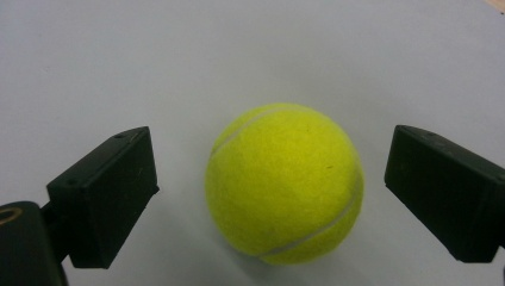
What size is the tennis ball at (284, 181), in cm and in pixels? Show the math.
Actual span ≈ 6.0 cm
Edge pixels: (284, 104), (284, 263)
Apparent span = 263 - 104 = 159 px
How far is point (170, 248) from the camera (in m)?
0.134
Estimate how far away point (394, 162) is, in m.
0.092
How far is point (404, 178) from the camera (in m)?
0.087
